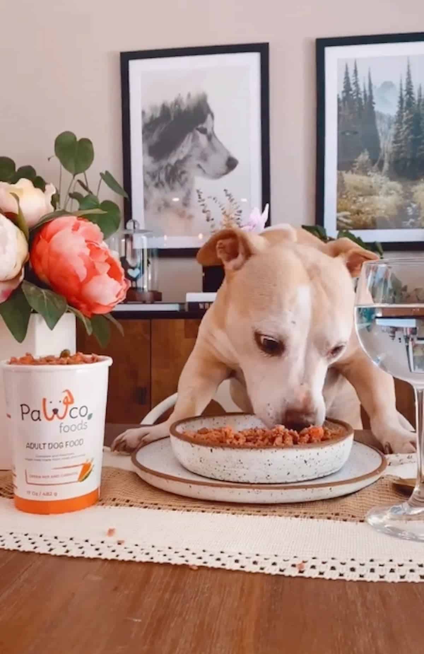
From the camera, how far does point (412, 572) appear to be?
373mm

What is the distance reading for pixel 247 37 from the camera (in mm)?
2123

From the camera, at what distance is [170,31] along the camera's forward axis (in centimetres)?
216

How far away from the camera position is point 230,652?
0.91 ft

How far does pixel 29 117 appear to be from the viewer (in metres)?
2.27

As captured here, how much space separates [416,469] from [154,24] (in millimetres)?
2023

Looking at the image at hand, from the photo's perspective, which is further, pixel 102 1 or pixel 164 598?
pixel 102 1

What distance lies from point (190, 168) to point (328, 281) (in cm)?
146

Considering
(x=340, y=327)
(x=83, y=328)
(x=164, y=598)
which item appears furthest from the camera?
(x=83, y=328)

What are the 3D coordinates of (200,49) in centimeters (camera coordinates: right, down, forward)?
(-4, -99, 213)

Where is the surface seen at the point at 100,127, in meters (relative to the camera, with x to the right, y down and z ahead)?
(-0.41, -0.74, 2.22)

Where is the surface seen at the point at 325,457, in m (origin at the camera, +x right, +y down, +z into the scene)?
(0.10, 0.11, 0.52)

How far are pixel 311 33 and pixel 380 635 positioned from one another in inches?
85.1

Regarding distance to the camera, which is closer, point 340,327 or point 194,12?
point 340,327

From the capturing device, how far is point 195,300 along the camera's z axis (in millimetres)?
1874

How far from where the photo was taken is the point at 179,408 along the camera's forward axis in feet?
2.87

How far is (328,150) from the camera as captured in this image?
82.1 inches

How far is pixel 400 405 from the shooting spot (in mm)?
1763

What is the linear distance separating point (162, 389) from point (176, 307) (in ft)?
0.87

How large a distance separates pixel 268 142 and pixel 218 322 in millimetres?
1344

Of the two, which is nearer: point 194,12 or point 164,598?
point 164,598

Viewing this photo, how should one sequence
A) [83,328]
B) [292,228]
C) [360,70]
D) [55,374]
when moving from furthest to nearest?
[360,70] > [83,328] > [292,228] > [55,374]

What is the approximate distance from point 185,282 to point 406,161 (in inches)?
34.6
